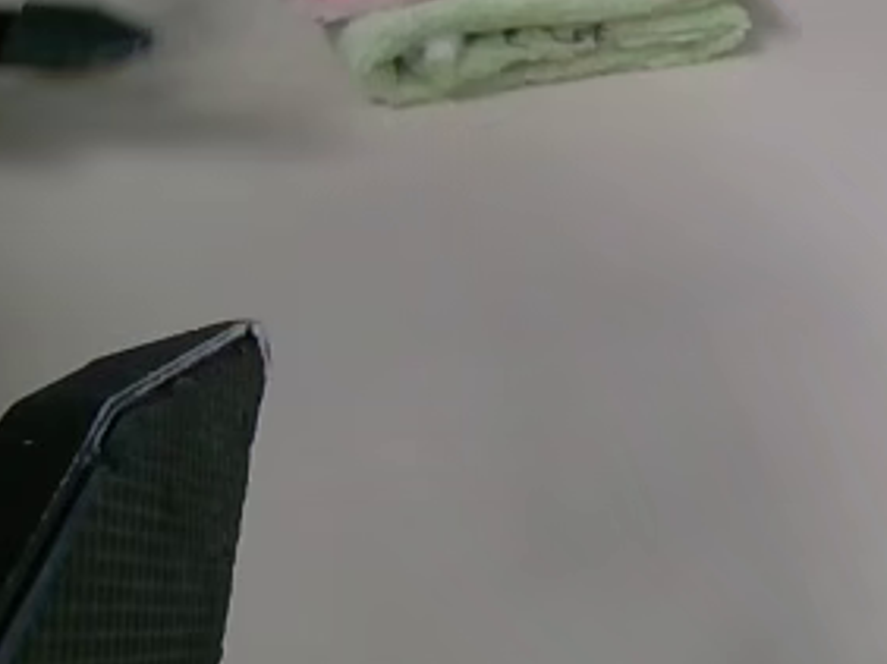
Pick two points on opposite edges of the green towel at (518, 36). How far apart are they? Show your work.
Physical span ≈ 16.0 cm
Opposite edges: (349, 62), (741, 3)
Span in the image = √((741 − 349)² + (62 − 3)²) = 396 px
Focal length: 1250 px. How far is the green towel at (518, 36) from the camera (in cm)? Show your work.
Depth = focal length × physical span / span in the image = 1250 × 16.0 / 396 = 50.5 cm
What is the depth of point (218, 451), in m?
0.086
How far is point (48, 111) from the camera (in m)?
0.468
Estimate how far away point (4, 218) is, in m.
0.408
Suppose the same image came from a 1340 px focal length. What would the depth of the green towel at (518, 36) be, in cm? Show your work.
Depth = focal length × physical span / span in the image = 1340 × 16.0 / 396 = 54.1 cm
